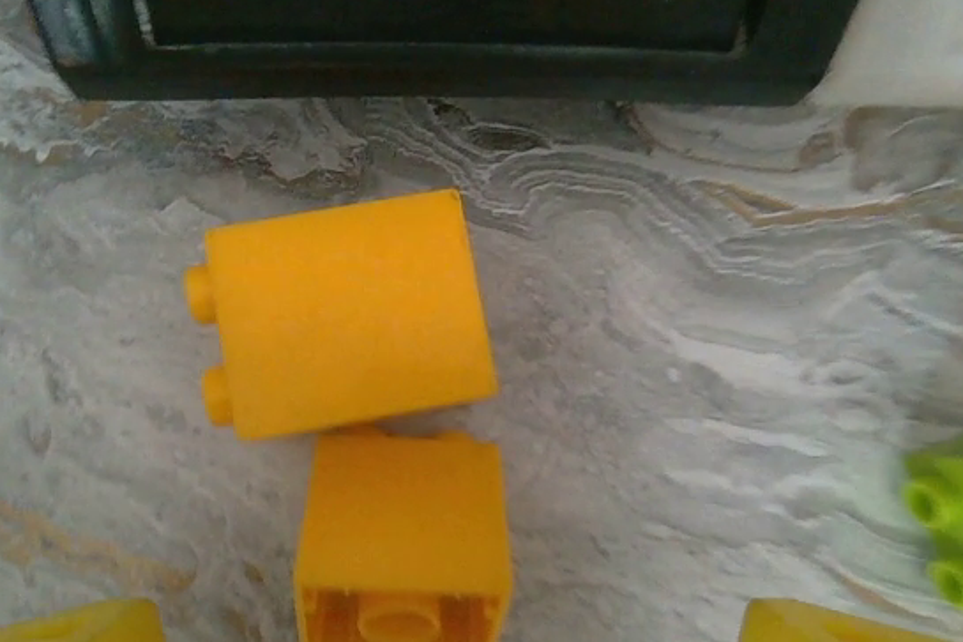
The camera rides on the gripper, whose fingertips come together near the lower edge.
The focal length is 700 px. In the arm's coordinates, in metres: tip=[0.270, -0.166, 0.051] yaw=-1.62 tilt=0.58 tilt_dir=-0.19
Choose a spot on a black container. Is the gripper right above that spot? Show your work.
Black container: at (432, 59)
Going straight down, the gripper lands at: (440, 615)
Offset right in the picture ≈ -0.002 m
Offset up in the picture ≈ 0.085 m
Picture right, in the arm's axes = (cos(yaw), sin(yaw)) = (cos(-1.62), sin(-1.62)) = (-0.049, -0.999)
Picture up, in the arm's axes = (-sin(yaw), cos(yaw)) = (0.999, -0.049)
Move = offset right * picture right + offset up * picture up = -0.002 * (-0.049, -0.999) + 0.085 * (0.999, -0.049) = (0.085, -0.002) m
Target = tip + move = (0.270, -0.166) + (0.085, -0.002) = (0.355, -0.168) m
Distance to move = sqrt(0.085^2 + (-0.002)^2) = 0.085 m
Lined up (within 0.02 m)? 0.085 >= 0.02, so no
